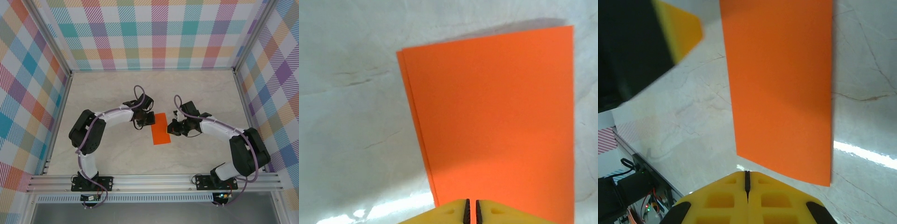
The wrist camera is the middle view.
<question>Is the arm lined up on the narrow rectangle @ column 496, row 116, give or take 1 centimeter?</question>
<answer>No.</answer>
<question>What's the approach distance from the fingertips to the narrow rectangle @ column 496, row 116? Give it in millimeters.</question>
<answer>41 millimeters.</answer>
